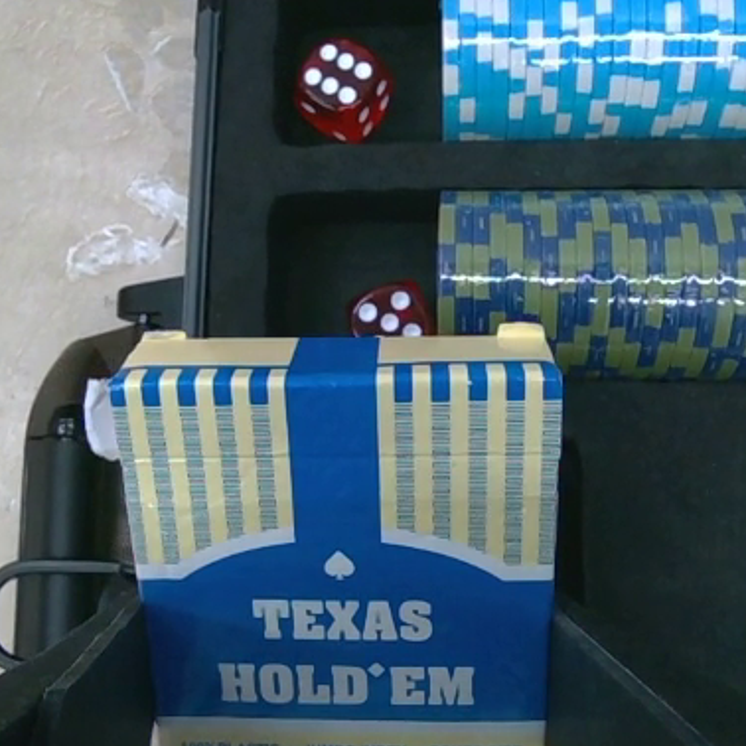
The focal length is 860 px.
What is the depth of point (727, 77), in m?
0.170
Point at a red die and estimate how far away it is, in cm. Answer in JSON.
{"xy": [340, 79], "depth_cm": 19.6}
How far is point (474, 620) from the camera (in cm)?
12.4
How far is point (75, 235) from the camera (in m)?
0.249
